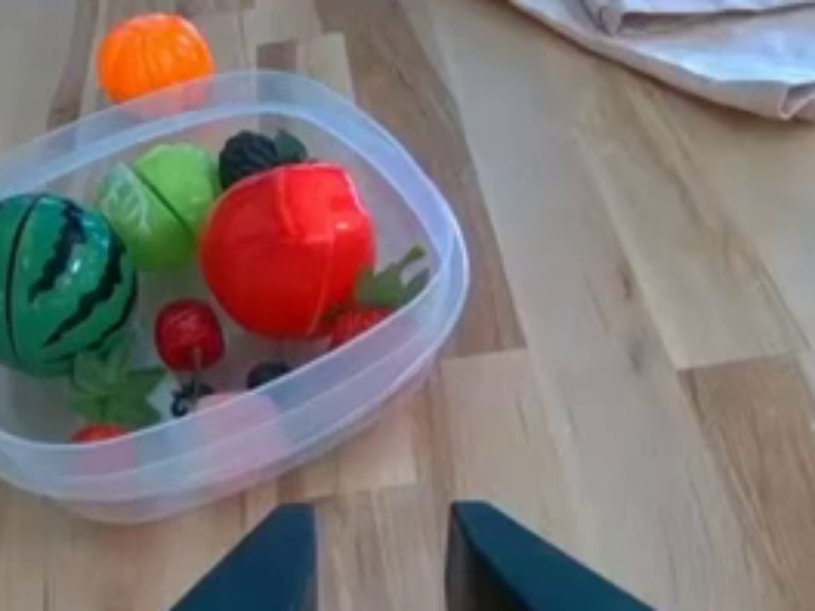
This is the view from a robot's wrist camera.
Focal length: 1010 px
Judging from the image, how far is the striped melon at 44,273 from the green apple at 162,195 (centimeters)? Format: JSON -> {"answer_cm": 4.9}
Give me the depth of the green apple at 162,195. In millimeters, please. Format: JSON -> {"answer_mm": 328}
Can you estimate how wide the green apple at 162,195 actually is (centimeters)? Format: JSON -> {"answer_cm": 3.7}
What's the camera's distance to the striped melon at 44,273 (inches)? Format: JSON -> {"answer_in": 11.9}
